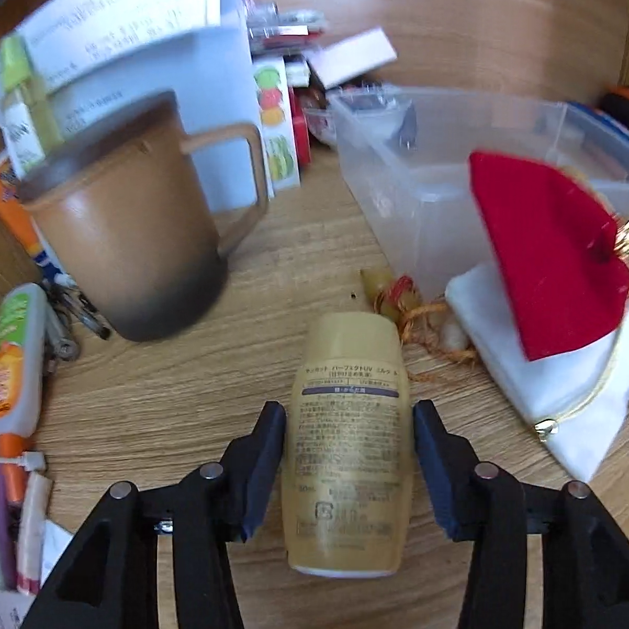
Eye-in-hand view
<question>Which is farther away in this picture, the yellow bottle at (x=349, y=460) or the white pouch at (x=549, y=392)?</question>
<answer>Looks like the white pouch.</answer>
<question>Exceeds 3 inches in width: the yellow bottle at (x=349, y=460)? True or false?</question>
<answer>false</answer>
